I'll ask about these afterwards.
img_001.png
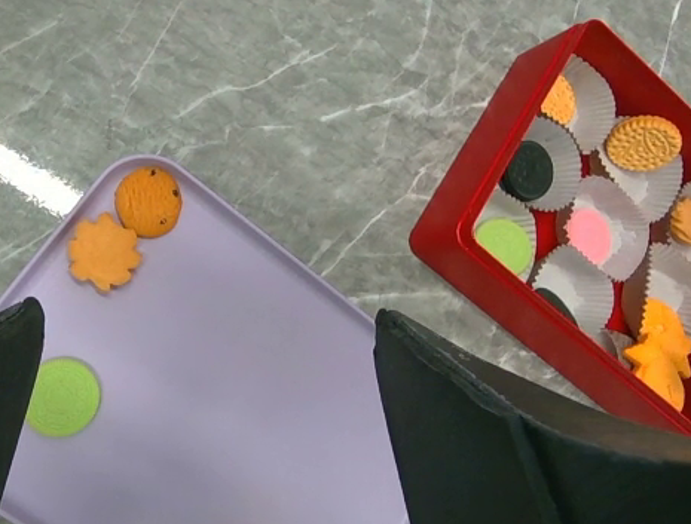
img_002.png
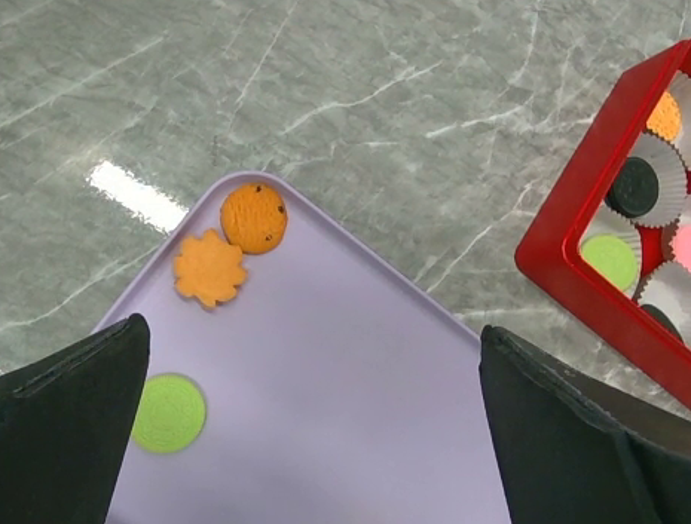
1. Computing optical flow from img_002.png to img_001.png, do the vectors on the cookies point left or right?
Left
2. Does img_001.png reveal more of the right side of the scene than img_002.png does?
Yes
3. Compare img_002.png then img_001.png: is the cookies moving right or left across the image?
Left
